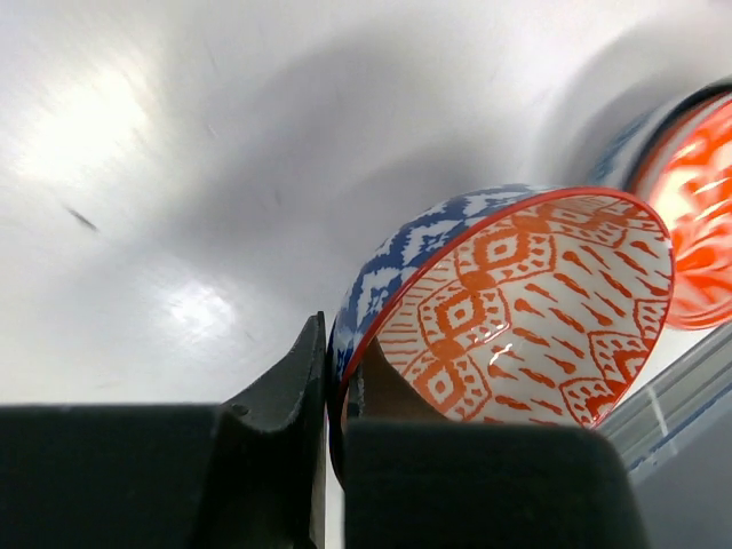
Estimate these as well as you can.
The spot at <673, 448> or the spot at <73, 216>, farther from camera?
=> spot at <673, 448>
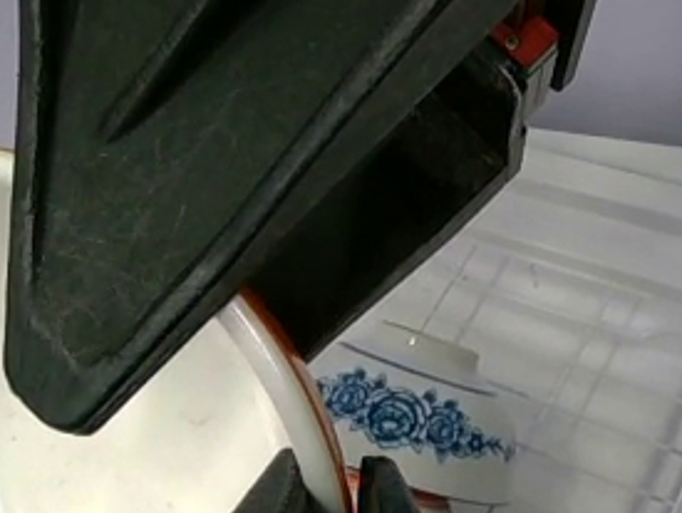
The spot at <33, 256> or the spot at <417, 457>, farther from camera?
=> spot at <417, 457>
